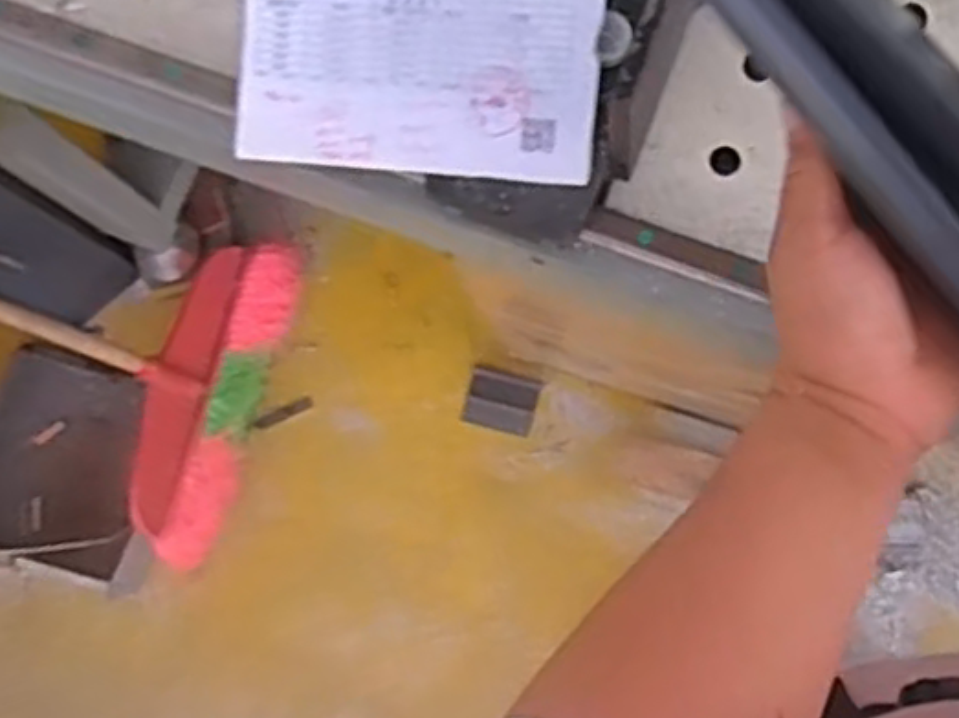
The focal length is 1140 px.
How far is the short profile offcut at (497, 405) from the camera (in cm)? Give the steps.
Edges: (465, 389), (538, 407)
True size: about 9.5 cm
Size in the image = sqrt((538 - 465)^2 + (407 - 389)^2) = 75 px
Depth = focal length * true size / size in the image = 1140 * 9.5 / 75 = 144.4 cm
